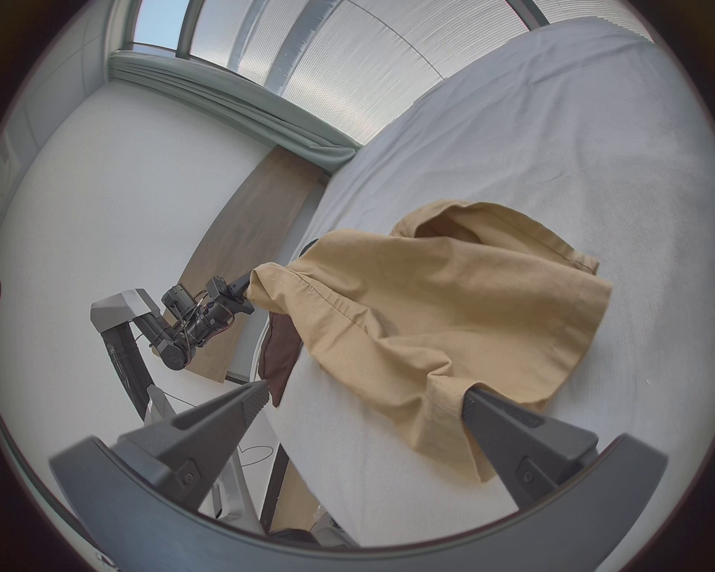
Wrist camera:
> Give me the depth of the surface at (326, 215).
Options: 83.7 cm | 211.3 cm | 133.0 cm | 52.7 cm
83.7 cm
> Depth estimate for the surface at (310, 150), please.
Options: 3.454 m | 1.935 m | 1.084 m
1.084 m
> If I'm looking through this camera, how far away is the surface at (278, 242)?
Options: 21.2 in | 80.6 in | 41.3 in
41.3 in
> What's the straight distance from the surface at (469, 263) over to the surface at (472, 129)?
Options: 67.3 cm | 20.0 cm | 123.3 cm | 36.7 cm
36.7 cm
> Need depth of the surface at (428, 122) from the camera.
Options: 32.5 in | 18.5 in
18.5 in
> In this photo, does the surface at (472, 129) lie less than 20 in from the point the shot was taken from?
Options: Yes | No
Yes
